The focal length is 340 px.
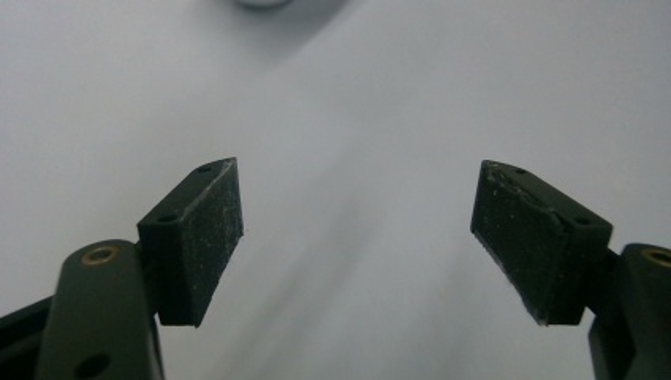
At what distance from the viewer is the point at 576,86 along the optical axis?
0.720 ft

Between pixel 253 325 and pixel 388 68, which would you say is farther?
pixel 388 68

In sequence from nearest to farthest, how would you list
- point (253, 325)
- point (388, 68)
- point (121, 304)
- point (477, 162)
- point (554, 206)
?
point (121, 304) < point (554, 206) < point (253, 325) < point (477, 162) < point (388, 68)

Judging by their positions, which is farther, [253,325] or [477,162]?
[477,162]

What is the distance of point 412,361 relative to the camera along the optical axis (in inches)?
6.12

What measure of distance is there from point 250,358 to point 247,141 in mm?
111

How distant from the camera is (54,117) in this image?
194 mm

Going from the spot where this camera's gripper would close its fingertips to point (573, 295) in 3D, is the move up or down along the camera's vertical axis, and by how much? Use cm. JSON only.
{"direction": "down", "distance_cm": 2.8}

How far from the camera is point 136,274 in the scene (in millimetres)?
65

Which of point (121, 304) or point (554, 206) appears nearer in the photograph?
point (121, 304)

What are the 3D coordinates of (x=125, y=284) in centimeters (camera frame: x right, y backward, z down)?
(-3.8, -6.2, 1.7)

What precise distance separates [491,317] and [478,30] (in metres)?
0.185

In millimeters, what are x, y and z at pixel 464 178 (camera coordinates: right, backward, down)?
(72, -192, -7)

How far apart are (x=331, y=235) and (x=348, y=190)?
0.026m

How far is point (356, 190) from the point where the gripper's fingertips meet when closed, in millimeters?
79

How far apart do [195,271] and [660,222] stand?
9.30 inches

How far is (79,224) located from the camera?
0.172 metres

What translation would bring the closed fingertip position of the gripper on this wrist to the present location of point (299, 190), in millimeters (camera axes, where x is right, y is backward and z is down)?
(-24, -77, 5)

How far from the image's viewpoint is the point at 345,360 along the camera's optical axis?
0.507 ft

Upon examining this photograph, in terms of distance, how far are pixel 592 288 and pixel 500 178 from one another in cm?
3.4

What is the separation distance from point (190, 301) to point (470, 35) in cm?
23.7

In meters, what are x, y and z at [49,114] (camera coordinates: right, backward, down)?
(-0.163, -0.195, -0.043)

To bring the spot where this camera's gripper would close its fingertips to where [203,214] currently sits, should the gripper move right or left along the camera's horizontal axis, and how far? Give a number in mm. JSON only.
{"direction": "left", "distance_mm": 37}

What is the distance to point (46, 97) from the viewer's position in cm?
19.9

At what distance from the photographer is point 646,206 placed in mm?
190

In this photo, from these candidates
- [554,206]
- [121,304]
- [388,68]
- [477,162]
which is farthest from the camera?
[388,68]

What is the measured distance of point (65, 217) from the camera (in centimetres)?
17.3
